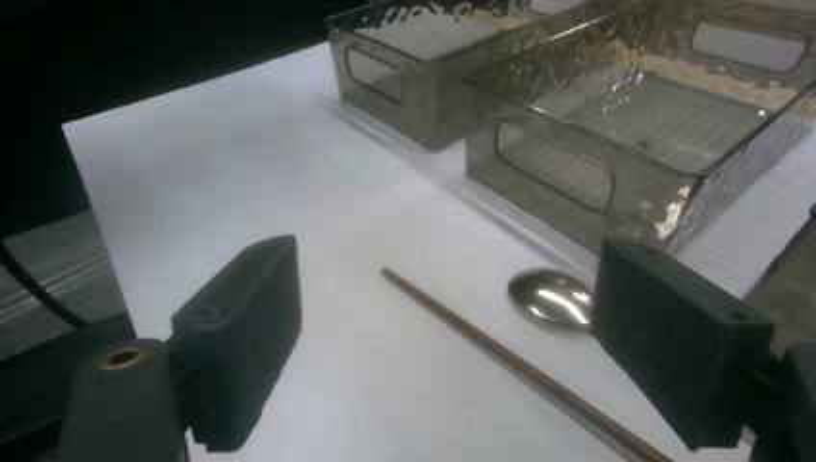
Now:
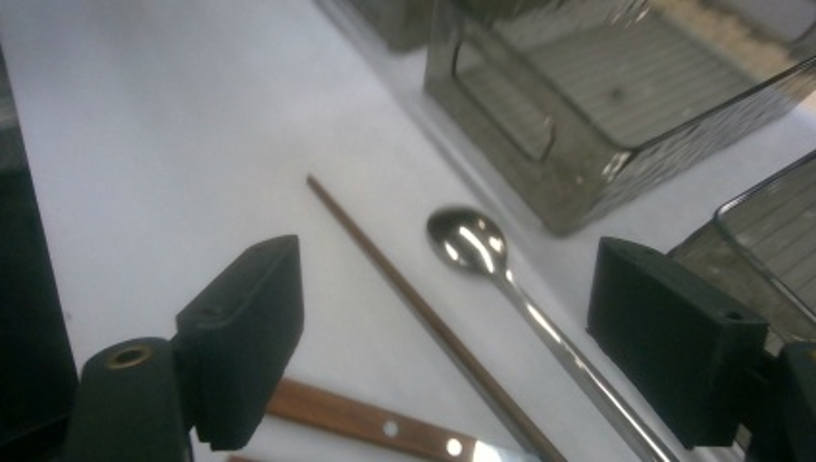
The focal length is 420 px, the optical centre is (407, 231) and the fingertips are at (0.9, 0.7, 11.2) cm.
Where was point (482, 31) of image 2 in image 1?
[519, 109]
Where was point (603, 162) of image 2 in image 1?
[669, 197]
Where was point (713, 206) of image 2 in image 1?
[784, 223]
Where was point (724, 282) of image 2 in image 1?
out of view
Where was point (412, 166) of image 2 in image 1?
[477, 242]
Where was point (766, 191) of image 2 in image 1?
out of view
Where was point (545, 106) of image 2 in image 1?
[598, 158]
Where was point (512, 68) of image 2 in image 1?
[557, 134]
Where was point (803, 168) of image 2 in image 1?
out of view
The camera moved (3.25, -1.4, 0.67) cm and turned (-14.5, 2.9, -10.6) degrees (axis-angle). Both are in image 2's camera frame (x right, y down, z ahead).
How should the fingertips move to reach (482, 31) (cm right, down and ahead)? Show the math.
Same point in image 1: (519, 109)
Lens distortion: small
Corrected for the turn = (519, 109) rotated by (14.5, -2.9, 10.6) degrees = (540, 9)
Shift in x = 540 - 482 = 58 px
Pixels from centre = 540 - 407 = 133 px
Depth = (focal length * move right - pixels from centre * move ahead) / shift = (420 * 3.25 - 133 * 0.67) / 58 = (1365 - 89.11) / 58 = 1275.89 / 58 = 22.0 cm
Right of the camera = (x - centre x) * depth / focal length = (482 - 407) * 22.0 / 420 = 3.9 cm
Down from the camera = (y - centre y) * depth / focal length = (31 - 231) * 22.0 / 420 = -10.5 cm
From the fingertips = (right, down, depth) - fingertips = (3.9, -10.5, 22.0) - (0.9, 0.7, 11.2) = (3.0, -11.2, 10.8) cm
Between the fingers? no
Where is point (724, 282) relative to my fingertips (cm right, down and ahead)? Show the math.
Same point in image 1: out of view, so can't triangulate
Estimated depth ~ 16.1 cm
Right of the camera ~ 12.3 cm
Down from the camera ~ 2.0 cm
From the fingertips = (right, down, depth) - fingertips = (12.3, 2.0, 16.1) - (0.9, 0.7, 11.2) = (11.4, 1.3, 4.9) cm
Between the fingers? no
